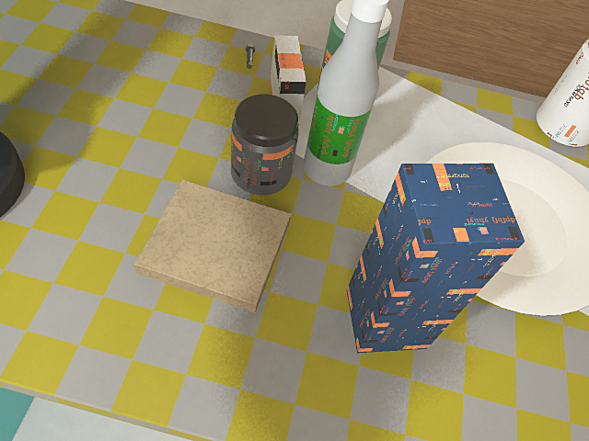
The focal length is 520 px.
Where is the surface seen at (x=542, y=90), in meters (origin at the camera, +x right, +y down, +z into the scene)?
(1.003, -0.527, 2.109)

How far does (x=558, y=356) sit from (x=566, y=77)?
0.354m

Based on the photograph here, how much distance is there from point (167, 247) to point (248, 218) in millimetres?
90

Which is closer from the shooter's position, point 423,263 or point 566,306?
point 423,263

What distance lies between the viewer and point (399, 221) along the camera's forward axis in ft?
1.264

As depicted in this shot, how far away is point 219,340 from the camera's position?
1.647ft

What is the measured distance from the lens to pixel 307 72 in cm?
73.5

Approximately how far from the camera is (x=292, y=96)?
0.627 metres

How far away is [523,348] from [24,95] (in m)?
0.649

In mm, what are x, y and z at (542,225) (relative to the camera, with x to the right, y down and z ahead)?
(296, 6, 622)

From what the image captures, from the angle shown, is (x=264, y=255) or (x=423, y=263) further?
(x=264, y=255)

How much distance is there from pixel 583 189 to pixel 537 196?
5.9 centimetres

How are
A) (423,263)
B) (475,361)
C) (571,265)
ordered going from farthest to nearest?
(571,265) > (475,361) > (423,263)

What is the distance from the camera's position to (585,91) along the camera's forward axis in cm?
64.0

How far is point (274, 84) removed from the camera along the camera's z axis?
0.664 metres

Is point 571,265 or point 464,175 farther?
point 571,265

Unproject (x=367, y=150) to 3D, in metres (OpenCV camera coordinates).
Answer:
(0.093, -0.090, 0.664)

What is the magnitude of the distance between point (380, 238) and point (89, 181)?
1.134 feet

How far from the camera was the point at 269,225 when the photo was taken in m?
0.558

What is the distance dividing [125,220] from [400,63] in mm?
1824

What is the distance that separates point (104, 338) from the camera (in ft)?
1.608

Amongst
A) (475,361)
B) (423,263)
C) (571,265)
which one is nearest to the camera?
(423,263)

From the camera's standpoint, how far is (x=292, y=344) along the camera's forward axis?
1.668 ft
